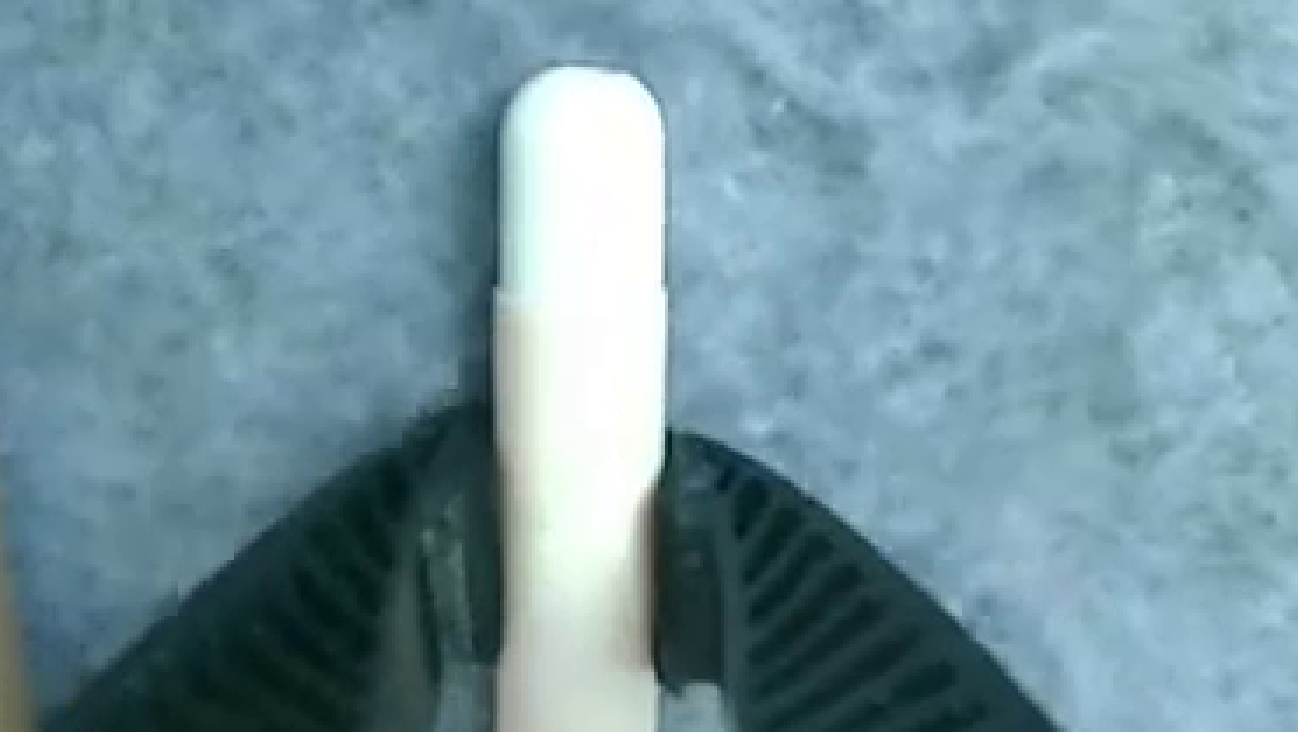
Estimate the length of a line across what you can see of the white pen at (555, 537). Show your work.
Physical size ≈ 1.1 cm
Edges: (505, 537), (649, 537)
Size in the image = 649 - 505 = 144 px
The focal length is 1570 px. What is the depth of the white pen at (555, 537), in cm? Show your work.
Distance = focal length · physical size / size in the image = 1570 · 1.1 / 144 = 12.0 cm
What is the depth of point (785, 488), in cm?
11.7
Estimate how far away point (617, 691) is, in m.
0.121
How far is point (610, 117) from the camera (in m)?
0.119
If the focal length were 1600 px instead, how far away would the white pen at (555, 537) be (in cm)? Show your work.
Distance = focal length · physical size / size in the image = 1600 · 1.1 / 144 = 12.2 cm
